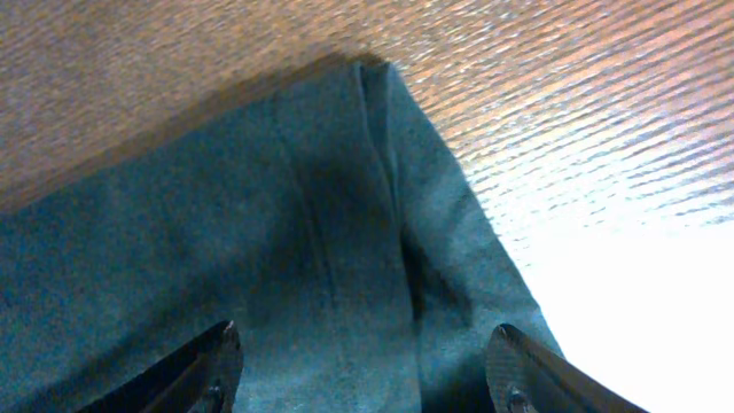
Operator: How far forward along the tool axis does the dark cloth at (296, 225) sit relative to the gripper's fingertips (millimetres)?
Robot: About 30 mm.
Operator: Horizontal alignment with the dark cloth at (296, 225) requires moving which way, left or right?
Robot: Left.
